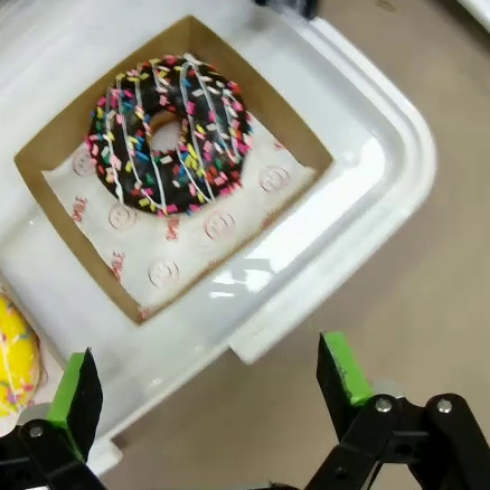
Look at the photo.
I need the width of the sprinkled donut near (173, 181). Tell me briefly. Answer: Width-wise, the sprinkled donut near (173, 181) comes in at 8.8 centimetres.
